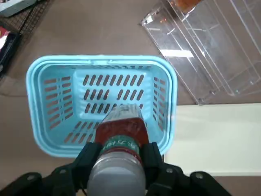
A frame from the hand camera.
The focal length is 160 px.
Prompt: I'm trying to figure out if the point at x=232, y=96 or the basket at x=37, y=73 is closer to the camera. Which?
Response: basket at x=37, y=73

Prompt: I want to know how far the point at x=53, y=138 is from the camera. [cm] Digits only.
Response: 39.2

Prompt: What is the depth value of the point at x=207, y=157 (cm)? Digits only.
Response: 55.5

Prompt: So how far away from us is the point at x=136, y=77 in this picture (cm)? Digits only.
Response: 50.2

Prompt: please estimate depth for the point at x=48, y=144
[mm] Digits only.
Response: 374

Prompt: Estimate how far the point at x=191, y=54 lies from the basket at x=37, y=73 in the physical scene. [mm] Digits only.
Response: 421

